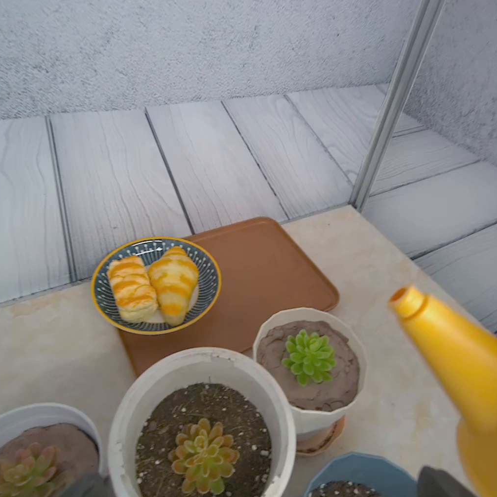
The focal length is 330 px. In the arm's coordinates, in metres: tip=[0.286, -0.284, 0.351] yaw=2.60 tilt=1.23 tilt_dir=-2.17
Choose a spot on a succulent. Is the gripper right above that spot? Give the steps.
Succulent: pixel (203, 458)
Going straight down, the gripper lands: below the image
Error right in the image: about -0.014 m
Error up in the image: about 0.077 m
Image right, in the arm's axes = (cos(yaw), sin(yaw)) = (cos(2.60), sin(2.60)) = (-0.857, 0.516)
Image up, in the arm's axes = (-sin(yaw), cos(yaw)) = (-0.516, -0.857)
Move = error right * image right + error up * image up = -0.014 * (-0.857, 0.516) + 0.077 * (-0.516, -0.857) = (-0.028, -0.073) m
Target = tip + move = (0.286, -0.284) + (-0.028, -0.073) = (0.258, -0.357) m
Length of the move = sqrt((-0.028)^2 + (-0.073)^2) = 0.078 m
Lined up (within 0.02 m)? 0.078 >= 0.02, so no
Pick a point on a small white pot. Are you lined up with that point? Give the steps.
Small white pot: pixel (318, 418)
Going straight down, the gripper lands: below the image
Error right in the image: about 0.103 m
Error up in the image: about 0.120 m
Image right, in the arm's axes = (cos(yaw), sin(yaw)) = (cos(2.60), sin(2.60)) = (-0.857, 0.516)
Image up, in the arm's axes = (-sin(yaw), cos(yaw)) = (-0.516, -0.857)
Move = error right * image right + error up * image up = 0.103 * (-0.857, 0.516) + 0.120 * (-0.516, -0.857) = (-0.150, -0.050) m
Target = tip + move = (0.286, -0.284) + (-0.150, -0.050) = (0.136, -0.334) m
Length of the move = sqrt((-0.150)^2 + (-0.050)^2) = 0.158 m
Lined up (within 0.02 m)? 0.158 >= 0.02, so no
